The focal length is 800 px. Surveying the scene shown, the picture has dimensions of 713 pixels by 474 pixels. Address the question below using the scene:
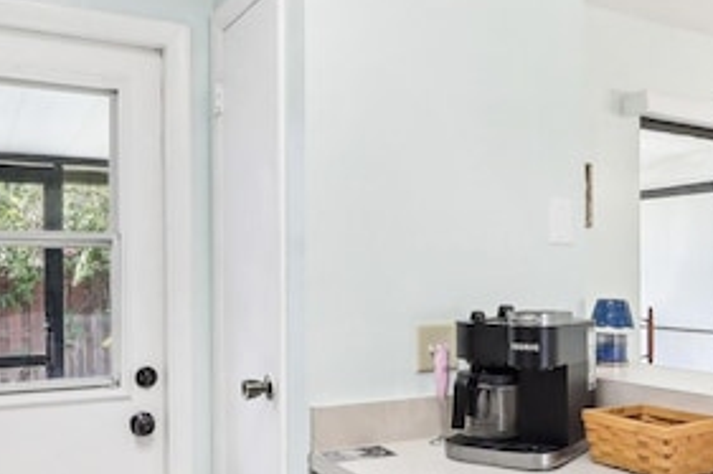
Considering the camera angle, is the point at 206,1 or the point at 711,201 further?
the point at 711,201

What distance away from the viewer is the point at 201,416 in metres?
2.38

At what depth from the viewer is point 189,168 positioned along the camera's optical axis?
2.40 m

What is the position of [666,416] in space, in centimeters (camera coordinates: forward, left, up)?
(164, -68, -39)

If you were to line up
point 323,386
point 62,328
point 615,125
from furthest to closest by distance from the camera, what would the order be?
1. point 615,125
2. point 62,328
3. point 323,386

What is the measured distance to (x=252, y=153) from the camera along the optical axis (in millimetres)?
2131

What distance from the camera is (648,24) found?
3.37 m

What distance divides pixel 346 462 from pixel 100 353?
955 millimetres

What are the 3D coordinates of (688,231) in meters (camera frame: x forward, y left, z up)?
(3.73, -1.62, 0.02)

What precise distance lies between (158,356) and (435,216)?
96cm

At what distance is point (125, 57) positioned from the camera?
7.91 feet

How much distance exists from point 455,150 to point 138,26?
1003 mm

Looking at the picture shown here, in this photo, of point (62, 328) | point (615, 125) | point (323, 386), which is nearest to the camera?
point (323, 386)

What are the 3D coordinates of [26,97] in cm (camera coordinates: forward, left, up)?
(233, 88, 37)

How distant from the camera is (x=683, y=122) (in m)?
3.42

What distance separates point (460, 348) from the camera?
1.78m

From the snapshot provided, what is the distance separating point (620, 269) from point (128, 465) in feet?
6.53

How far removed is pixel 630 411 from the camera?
5.61 feet

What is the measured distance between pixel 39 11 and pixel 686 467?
1972 millimetres

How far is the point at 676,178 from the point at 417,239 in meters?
2.20

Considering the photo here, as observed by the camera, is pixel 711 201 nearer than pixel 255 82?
No

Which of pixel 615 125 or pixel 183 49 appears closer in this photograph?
pixel 183 49

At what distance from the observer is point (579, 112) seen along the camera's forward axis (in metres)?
2.17
